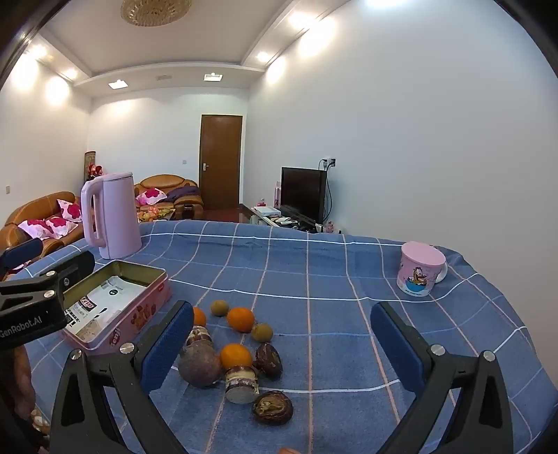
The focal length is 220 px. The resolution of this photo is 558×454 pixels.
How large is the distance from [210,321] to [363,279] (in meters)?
0.313

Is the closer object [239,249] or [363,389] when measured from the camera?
[363,389]

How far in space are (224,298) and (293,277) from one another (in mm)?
145

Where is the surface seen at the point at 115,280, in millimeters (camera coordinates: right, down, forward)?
(-334, 82, 330)

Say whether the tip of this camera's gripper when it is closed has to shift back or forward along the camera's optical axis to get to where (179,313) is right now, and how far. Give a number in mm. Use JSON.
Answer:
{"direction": "back", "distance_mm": 39}

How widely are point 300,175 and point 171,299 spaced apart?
1.771 metres

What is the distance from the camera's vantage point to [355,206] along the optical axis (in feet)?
4.978

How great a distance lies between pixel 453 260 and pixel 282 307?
417 mm

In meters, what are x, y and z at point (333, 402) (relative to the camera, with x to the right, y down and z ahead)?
(0.054, 0.166, 0.169)

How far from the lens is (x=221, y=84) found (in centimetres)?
340.2

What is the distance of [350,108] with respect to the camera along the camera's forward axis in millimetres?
1383

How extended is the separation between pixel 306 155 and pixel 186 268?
6.314 ft

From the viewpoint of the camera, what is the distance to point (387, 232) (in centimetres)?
125.6

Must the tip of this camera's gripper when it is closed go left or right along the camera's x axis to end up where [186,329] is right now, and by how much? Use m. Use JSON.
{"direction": "left", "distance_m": 0.049}

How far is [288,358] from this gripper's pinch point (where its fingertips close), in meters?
0.146

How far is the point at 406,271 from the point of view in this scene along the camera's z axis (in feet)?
1.217

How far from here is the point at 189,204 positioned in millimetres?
3153

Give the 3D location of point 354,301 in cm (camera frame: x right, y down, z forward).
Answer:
(12.7, 10.5, 34.7)

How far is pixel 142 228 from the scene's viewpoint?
0.553 m

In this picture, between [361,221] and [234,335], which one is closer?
[234,335]

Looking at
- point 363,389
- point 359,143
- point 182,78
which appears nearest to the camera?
point 363,389

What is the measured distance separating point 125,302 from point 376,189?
1438mm

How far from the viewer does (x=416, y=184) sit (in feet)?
3.316

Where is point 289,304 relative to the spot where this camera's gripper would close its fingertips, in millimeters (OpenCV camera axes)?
(13, 68, 210)

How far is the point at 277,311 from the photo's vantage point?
32.2 cm

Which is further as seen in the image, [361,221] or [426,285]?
[361,221]

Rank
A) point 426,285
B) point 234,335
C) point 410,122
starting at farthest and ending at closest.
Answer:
point 410,122 > point 426,285 > point 234,335
